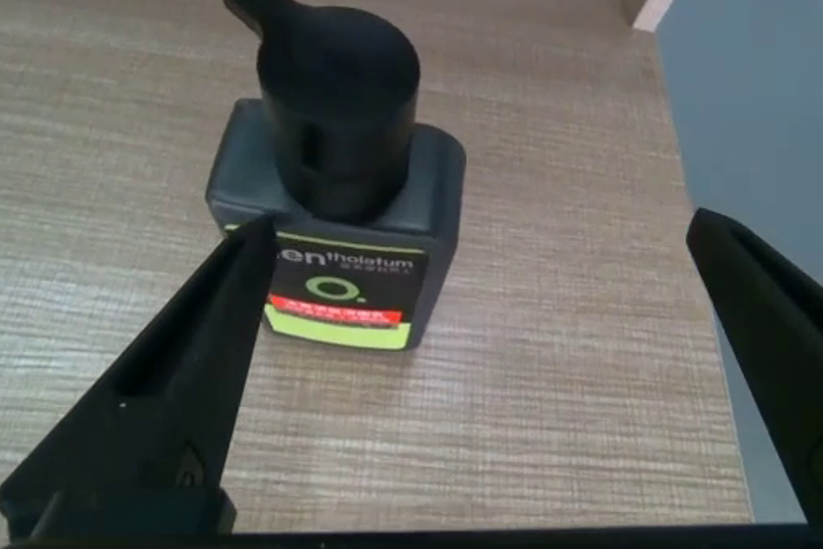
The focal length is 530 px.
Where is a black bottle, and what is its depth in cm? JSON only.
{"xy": [331, 162], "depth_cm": 10.4}
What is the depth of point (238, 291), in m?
0.096
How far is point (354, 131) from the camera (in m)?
0.096
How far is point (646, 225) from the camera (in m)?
0.259
